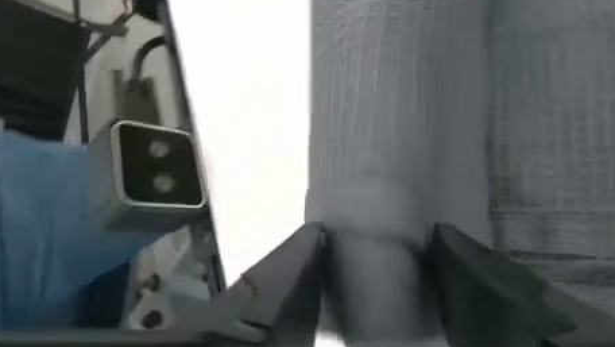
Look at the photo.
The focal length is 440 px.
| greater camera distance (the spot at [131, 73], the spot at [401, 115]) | spot at [131, 73] |
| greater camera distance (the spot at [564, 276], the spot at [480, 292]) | spot at [564, 276] |
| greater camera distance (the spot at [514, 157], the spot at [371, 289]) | spot at [514, 157] |
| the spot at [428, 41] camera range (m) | 0.111 |
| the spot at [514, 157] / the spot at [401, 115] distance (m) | 0.047 |
